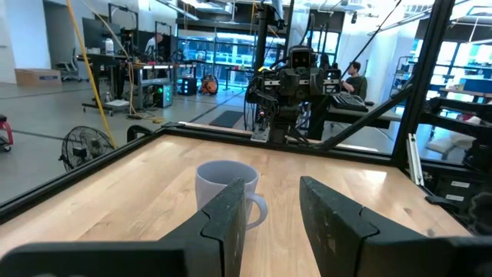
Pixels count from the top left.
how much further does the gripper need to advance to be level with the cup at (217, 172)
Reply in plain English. The along-axis distance from the fingertips to the cup at (217, 172) works out to 25.0 centimetres.
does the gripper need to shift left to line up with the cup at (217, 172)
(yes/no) Yes
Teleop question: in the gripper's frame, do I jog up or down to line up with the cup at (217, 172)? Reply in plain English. In the gripper's frame, the vertical direction toward the cup at (217, 172) is down.
